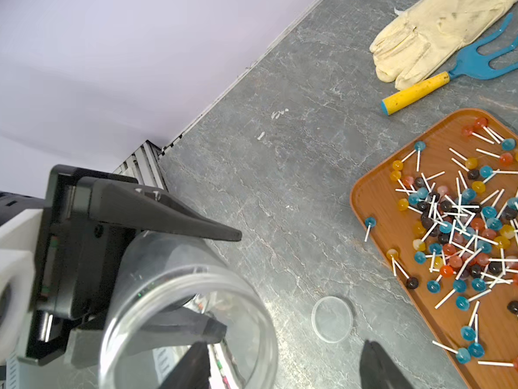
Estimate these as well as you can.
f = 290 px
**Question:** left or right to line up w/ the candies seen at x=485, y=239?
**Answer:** right

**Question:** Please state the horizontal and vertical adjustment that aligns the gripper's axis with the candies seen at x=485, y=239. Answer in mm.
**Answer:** right: 242 millimetres, then down: 113 millimetres

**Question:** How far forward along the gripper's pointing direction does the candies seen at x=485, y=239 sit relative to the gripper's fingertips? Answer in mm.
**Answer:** about 232 millimetres

